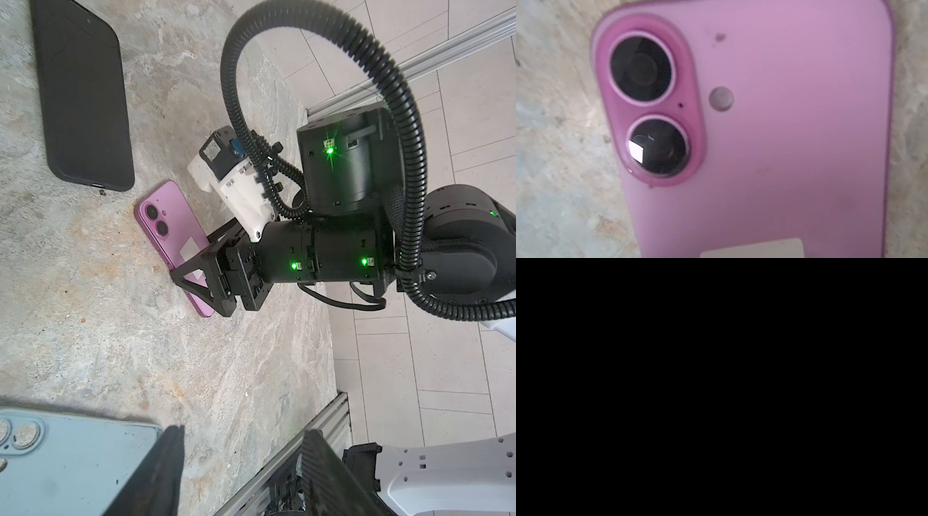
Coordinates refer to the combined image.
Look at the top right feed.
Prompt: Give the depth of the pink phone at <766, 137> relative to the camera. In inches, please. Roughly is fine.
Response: 3in

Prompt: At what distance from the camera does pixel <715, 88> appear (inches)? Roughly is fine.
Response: 3in

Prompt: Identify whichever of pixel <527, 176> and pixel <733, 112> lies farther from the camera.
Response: pixel <527, 176>

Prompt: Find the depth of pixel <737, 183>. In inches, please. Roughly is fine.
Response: 3in

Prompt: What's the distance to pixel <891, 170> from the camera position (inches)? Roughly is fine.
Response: 3in

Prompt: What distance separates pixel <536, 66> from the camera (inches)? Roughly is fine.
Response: 3in

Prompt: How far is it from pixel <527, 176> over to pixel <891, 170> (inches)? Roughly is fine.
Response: 4in

